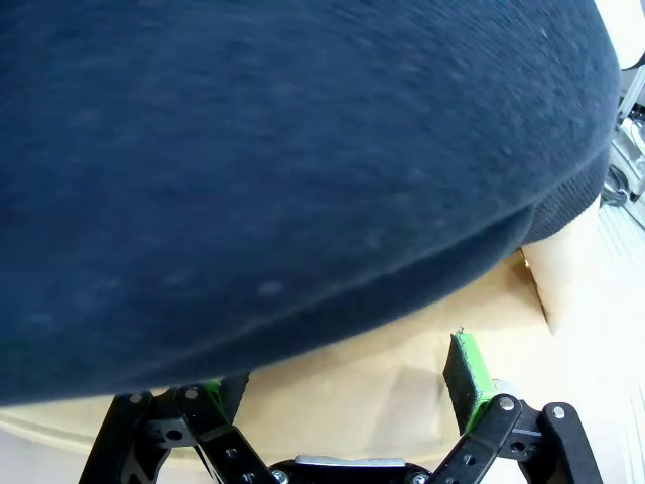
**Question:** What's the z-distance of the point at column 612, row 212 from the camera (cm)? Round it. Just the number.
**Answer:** 59

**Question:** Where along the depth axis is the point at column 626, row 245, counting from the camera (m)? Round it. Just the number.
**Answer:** 0.54

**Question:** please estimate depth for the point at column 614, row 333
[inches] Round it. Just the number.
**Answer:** 17

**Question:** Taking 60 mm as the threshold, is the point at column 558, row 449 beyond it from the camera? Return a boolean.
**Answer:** True

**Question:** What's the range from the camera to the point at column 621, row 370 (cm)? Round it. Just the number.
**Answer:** 38

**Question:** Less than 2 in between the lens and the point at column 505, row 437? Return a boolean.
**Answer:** False

